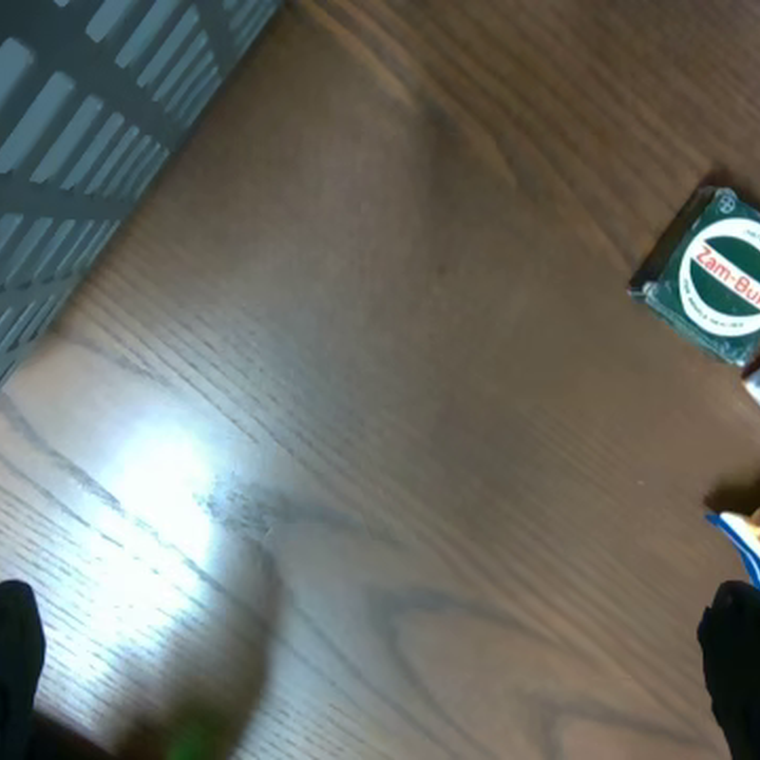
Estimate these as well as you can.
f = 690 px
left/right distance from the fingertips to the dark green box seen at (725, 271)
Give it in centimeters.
Roughly 17.2 cm right for the dark green box seen at (725, 271).

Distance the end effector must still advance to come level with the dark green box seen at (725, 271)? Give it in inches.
9.7 in ahead.

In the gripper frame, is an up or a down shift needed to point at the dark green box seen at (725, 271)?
In the tool frame, pointing straight at the dark green box seen at (725, 271) requires the gripper to move down.

